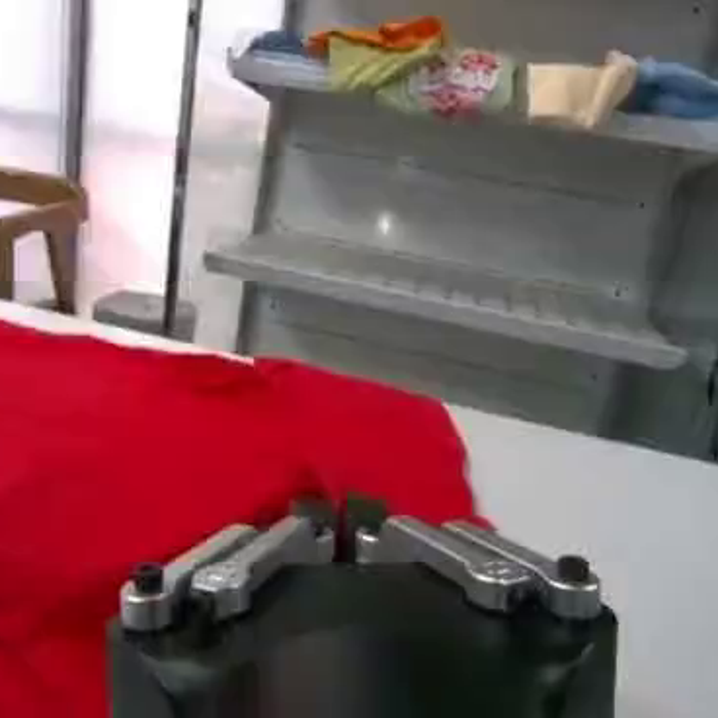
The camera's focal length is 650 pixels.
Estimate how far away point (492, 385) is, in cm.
153.8
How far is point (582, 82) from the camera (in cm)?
104.2
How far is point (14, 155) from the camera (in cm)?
201.8
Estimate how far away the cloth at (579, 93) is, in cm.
97.8
